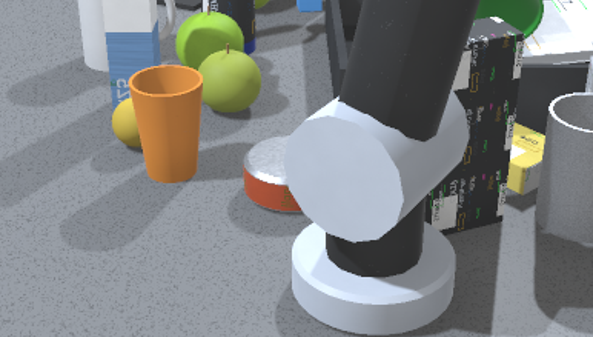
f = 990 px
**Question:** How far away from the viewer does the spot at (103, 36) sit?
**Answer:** 108.8 cm

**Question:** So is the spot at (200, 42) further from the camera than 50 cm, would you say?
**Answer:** yes

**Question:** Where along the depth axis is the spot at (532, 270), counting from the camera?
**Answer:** 78.3 cm

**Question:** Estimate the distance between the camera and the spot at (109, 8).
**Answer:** 96.3 cm

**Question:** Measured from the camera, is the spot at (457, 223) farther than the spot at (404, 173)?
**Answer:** yes

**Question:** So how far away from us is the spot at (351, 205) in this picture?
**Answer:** 67.1 cm

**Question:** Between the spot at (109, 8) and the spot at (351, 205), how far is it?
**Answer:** 40.8 cm

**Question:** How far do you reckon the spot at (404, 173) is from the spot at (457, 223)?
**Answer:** 19.5 cm

